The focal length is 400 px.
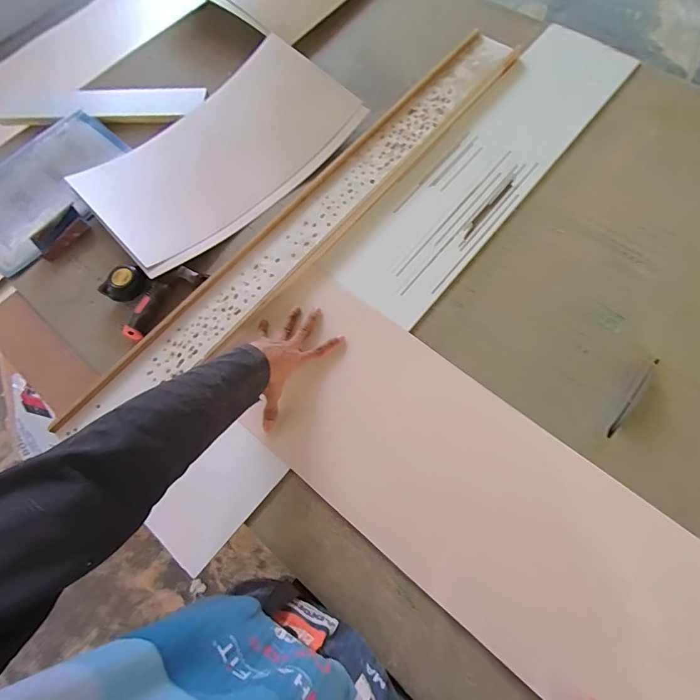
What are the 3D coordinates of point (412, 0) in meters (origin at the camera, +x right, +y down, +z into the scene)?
(0.144, -0.808, 0.924)

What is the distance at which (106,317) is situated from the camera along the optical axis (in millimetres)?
722

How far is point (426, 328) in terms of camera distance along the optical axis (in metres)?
0.679

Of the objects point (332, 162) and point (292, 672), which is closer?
point (292, 672)

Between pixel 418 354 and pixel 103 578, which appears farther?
pixel 103 578

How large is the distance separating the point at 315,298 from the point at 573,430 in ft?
1.514

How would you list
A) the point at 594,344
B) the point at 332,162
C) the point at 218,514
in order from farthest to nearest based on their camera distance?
the point at 332,162
the point at 594,344
the point at 218,514

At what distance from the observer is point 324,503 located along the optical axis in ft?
1.928

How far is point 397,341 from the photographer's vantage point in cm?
67.2

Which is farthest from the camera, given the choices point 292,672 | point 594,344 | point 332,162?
point 332,162

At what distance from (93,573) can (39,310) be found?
0.950 meters

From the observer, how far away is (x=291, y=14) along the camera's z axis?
36.53 inches

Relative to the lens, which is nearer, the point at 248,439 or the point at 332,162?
the point at 248,439

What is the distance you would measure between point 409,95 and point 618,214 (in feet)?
1.553

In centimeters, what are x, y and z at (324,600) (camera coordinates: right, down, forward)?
(-3.4, 33.9, 54.2)

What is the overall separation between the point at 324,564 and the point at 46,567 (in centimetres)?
37.5

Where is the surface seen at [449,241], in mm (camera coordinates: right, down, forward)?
(181, -199, 730)

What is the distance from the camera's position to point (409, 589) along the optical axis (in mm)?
536

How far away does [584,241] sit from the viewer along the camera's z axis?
2.339ft

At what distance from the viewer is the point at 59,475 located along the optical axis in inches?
11.63

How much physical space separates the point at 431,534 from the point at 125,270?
0.681 m

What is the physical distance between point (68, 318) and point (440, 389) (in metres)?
0.668

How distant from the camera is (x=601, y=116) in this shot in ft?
2.627
